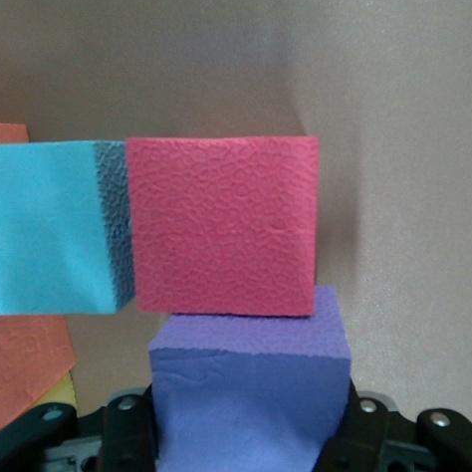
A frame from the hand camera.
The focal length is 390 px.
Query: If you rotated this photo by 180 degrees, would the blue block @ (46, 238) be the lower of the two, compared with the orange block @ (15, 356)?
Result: Yes
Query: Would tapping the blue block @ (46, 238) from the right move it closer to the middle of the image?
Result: No
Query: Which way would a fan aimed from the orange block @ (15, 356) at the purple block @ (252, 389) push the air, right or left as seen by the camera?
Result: Right
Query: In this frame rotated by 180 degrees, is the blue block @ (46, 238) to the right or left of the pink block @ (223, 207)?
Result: Right
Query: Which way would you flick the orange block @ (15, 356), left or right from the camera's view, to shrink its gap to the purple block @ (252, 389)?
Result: Right
